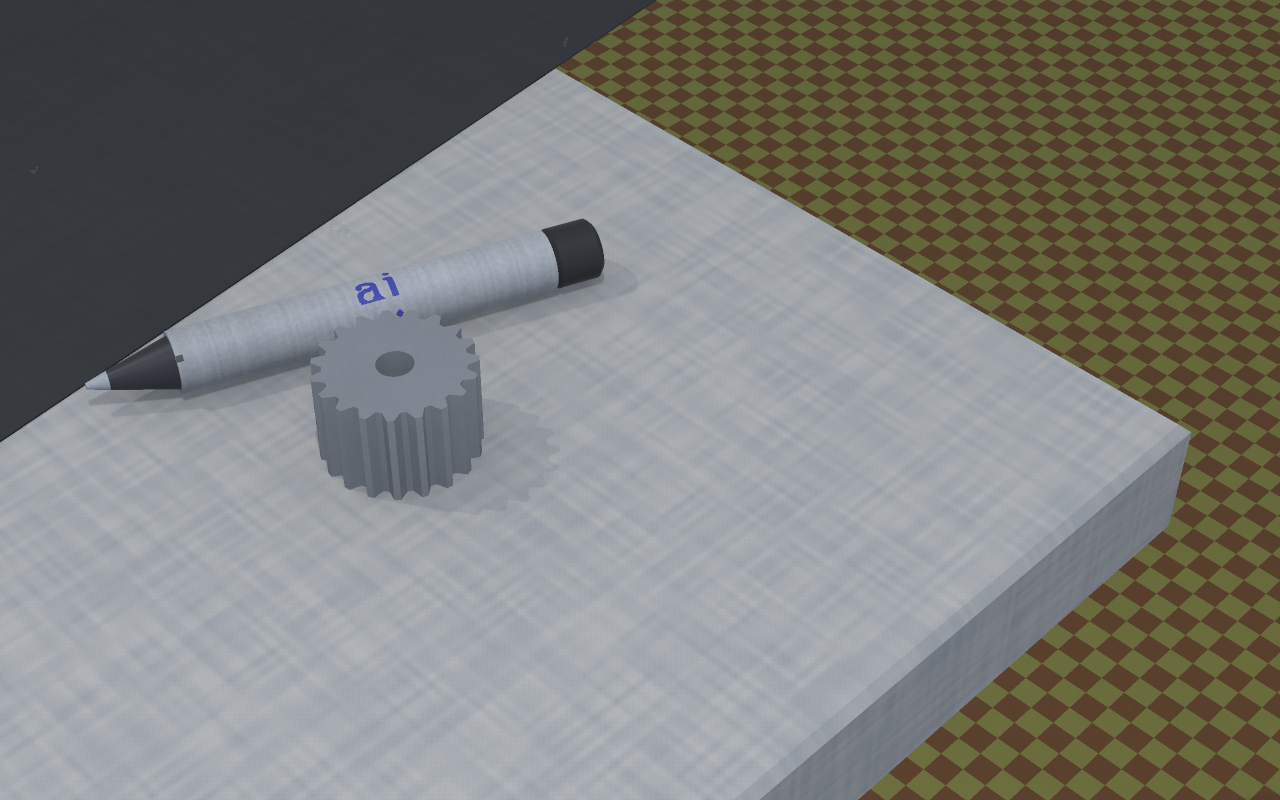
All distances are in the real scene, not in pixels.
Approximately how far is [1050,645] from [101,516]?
1.076 m

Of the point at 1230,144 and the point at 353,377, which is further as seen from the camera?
the point at 1230,144

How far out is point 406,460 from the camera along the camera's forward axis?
1.278 ft

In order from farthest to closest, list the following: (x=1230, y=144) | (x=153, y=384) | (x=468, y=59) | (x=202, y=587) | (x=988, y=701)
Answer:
(x=1230, y=144) → (x=988, y=701) → (x=468, y=59) → (x=153, y=384) → (x=202, y=587)

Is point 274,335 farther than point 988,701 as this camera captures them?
No

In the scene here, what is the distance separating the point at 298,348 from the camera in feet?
1.359

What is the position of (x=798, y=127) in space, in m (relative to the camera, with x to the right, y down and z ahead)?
(0.135, -0.231, 1.823)

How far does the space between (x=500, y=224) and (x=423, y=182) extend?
0.90 inches

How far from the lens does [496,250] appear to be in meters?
0.428

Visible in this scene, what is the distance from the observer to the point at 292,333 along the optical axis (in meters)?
0.413

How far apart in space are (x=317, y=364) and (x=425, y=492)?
3.0cm

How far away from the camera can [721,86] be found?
186.8 cm

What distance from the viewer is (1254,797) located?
4.276ft

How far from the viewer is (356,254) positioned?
447 millimetres

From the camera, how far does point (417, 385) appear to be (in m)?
0.387

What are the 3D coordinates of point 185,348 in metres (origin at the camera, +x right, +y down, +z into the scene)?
(-0.086, -0.010, 0.406)
